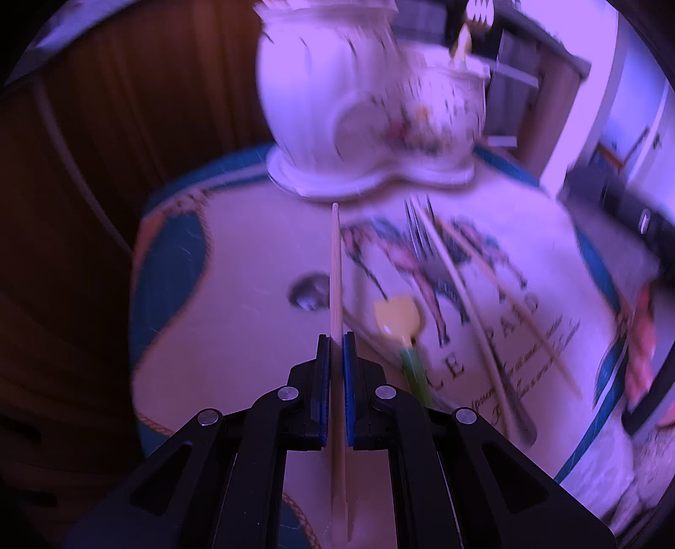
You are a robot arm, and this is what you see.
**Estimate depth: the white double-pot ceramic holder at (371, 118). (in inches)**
5.2 inches

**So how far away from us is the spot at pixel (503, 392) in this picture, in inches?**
4.7 inches

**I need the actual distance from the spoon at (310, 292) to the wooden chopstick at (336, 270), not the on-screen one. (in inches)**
0.8 inches

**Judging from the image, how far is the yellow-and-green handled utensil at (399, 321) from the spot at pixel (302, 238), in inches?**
3.5 inches

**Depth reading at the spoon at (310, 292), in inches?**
6.1 inches

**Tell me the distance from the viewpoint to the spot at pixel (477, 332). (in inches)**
5.5 inches

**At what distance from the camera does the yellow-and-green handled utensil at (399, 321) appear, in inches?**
5.4 inches

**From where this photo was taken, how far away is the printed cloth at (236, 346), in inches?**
5.3 inches

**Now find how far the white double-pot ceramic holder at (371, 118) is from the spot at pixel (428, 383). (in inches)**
6.1 inches

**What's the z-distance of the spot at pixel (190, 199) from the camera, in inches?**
7.6 inches

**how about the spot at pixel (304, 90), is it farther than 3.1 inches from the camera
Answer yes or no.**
yes

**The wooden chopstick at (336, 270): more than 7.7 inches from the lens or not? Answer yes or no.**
no

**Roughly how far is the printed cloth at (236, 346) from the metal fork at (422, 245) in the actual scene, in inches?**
5.5 inches

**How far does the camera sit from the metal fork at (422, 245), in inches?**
7.0 inches

